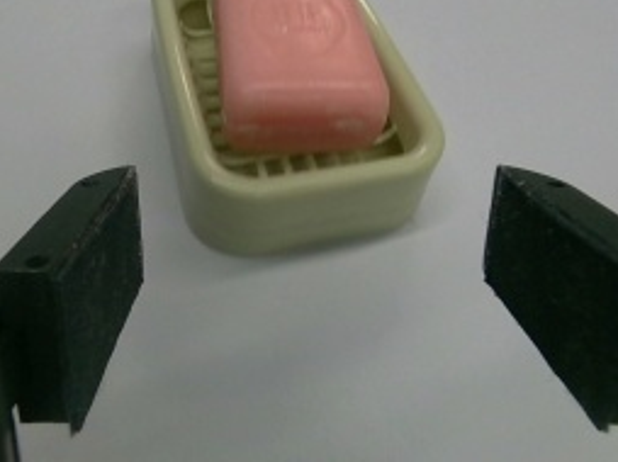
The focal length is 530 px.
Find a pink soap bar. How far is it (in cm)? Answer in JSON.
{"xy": [295, 49], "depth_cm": 17.0}
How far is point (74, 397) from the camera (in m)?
0.07
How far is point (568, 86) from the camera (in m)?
0.24
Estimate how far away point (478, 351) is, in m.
0.16
